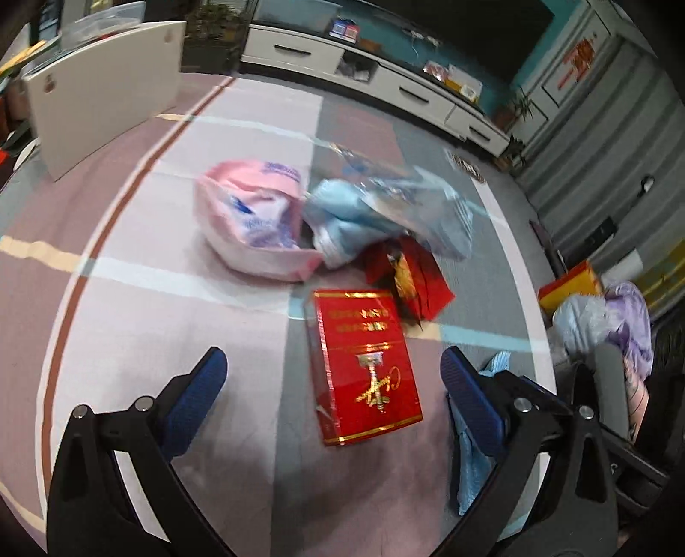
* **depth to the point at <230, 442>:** 11 cm
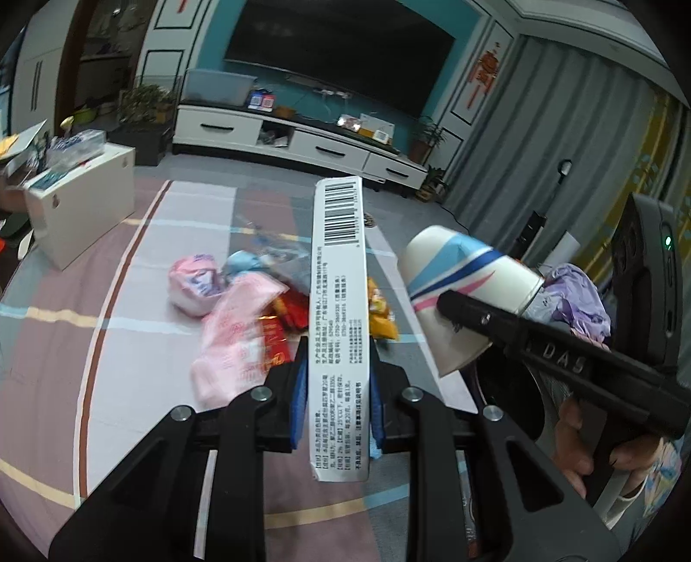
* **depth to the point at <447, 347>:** 15 cm
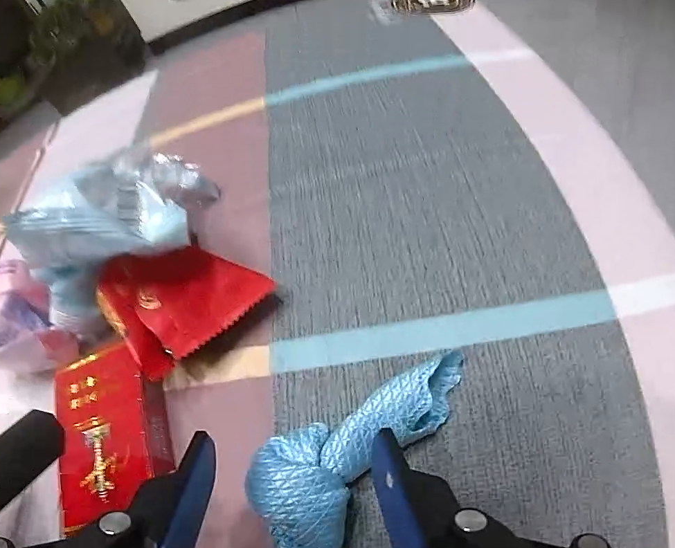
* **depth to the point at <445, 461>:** 14 cm
